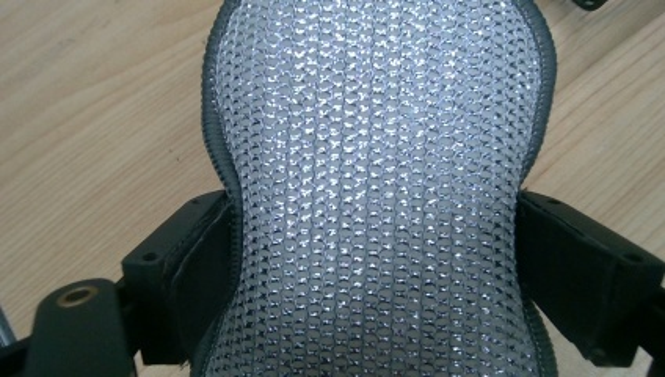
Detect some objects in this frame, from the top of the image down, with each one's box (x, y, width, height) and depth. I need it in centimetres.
1. black plastic part: [516, 192, 149, 174]; 7.2 cm
2. black plastic part: [122, 192, 112, 172]; 7.1 cm
3. black plastic part: [24, 280, 112, 97]; 6.0 cm

